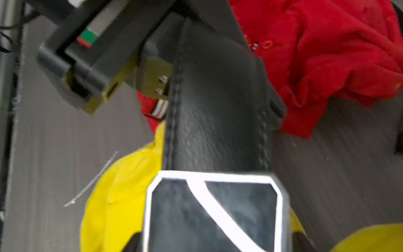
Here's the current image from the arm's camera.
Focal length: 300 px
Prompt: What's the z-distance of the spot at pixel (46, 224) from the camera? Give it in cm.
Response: Around 36.4 cm.

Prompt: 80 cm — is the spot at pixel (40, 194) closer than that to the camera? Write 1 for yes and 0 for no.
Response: 1

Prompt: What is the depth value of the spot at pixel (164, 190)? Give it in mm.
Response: Around 82 mm.

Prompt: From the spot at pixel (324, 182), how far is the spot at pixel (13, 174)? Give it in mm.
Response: Around 377 mm.

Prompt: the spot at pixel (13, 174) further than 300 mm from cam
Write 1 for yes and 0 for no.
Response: 1

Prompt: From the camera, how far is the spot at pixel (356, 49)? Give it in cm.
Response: Around 32.3 cm.

